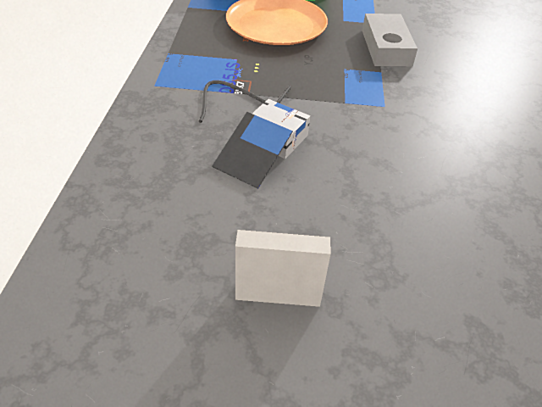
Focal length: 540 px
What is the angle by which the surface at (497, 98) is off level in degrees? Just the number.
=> 0
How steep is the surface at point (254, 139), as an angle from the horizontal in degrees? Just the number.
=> 26
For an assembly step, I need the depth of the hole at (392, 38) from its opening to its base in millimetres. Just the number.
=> 14
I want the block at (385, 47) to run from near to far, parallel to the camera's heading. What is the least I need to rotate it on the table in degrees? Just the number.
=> 6
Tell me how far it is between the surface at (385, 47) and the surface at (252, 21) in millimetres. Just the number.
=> 270
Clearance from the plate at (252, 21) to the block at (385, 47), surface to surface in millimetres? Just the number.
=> 69
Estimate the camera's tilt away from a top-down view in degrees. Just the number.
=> 45
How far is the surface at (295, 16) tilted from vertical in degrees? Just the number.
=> 90
